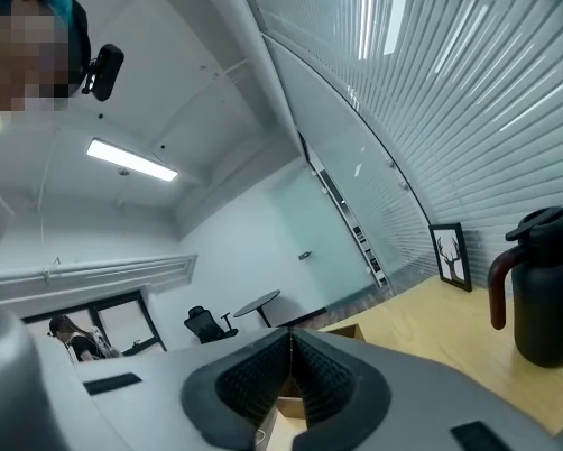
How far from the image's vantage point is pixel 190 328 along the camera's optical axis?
2340mm

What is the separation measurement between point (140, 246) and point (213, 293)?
66.63 inches

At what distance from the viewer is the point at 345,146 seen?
2.968 feet

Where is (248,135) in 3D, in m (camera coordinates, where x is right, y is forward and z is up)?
(-0.659, 3.172, 1.780)

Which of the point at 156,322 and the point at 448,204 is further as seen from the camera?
the point at 156,322

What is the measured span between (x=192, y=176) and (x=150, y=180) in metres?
0.78

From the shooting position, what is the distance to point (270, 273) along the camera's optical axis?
110.73 inches

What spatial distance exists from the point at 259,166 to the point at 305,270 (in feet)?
6.66

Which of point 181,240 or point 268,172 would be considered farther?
point 181,240

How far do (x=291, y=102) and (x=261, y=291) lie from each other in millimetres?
2738

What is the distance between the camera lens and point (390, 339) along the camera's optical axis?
13.39 inches

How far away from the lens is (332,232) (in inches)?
99.88

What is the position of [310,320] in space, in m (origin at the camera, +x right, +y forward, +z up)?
(0.465, 2.518, -1.576)

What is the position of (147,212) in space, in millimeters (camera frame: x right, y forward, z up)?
(-2851, 3147, 338)

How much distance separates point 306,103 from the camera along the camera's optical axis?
1.09 m

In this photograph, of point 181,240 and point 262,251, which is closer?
point 262,251

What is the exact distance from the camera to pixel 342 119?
748 millimetres

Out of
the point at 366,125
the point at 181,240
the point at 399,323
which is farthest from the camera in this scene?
the point at 181,240

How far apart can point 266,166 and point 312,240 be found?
1.56 m

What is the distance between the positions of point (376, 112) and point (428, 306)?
2.202 feet

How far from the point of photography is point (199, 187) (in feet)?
11.52

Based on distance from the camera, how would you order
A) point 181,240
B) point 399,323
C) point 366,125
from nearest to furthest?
point 399,323 → point 366,125 → point 181,240

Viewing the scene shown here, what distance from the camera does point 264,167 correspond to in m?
3.04
